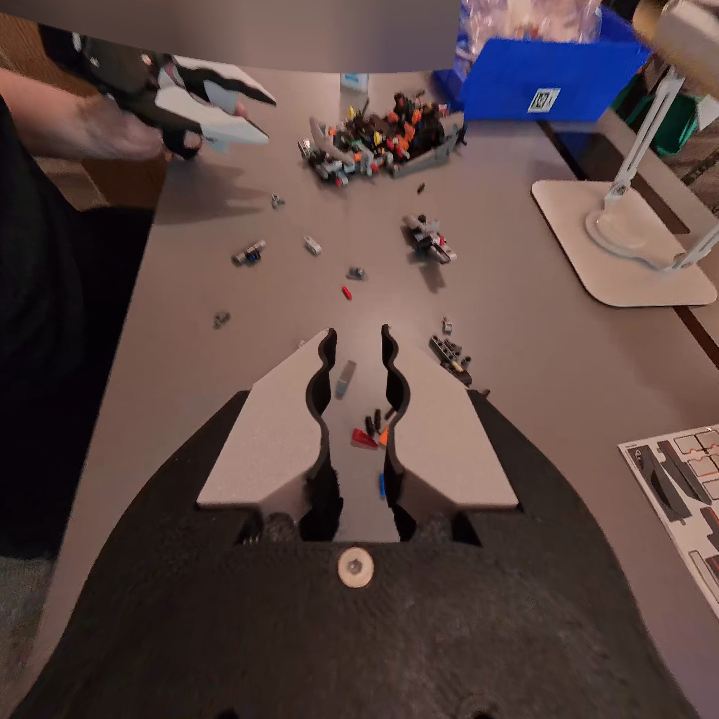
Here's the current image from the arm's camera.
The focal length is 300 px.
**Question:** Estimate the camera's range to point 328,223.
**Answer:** around 36.6 cm

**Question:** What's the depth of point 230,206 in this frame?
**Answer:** around 36.6 cm

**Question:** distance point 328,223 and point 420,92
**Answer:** around 27.5 cm

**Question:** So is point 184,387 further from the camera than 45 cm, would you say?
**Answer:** nope

